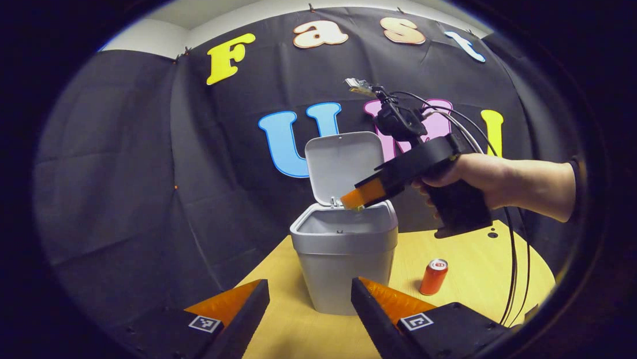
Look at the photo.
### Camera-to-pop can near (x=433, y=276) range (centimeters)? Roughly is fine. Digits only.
35

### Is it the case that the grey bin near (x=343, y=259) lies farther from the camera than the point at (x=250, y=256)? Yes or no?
no

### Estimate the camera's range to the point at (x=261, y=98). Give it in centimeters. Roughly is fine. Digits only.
65

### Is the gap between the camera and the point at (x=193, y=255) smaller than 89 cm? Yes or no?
yes

